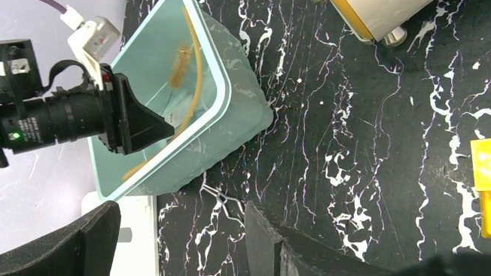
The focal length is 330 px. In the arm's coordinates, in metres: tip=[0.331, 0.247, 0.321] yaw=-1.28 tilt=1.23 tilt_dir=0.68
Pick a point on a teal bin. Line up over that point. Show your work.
Teal bin: at (233, 111)
Where the gripper would land: (389, 218)
Gap right in the picture ≈ -0.121 m
Gap up in the picture ≈ 0.127 m
Picture right, in the arm's axes = (cos(yaw), sin(yaw)) = (cos(-1.28), sin(-1.28)) = (0.287, -0.958)
Picture up, in the arm's axes = (-sin(yaw), cos(yaw)) = (0.958, 0.287)
Move = gap right * picture right + gap up * picture up = -0.121 * (0.287, -0.958) + 0.127 * (0.958, 0.287) = (0.087, 0.152) m
Goal = tip + move = (0.331, 0.247) + (0.087, 0.152) = (0.418, 0.399) m
Distance to move = sqrt(0.087^2 + 0.152^2) = 0.175 m
Already lined up (within 0.02 m)? 0.175 >= 0.02, so no
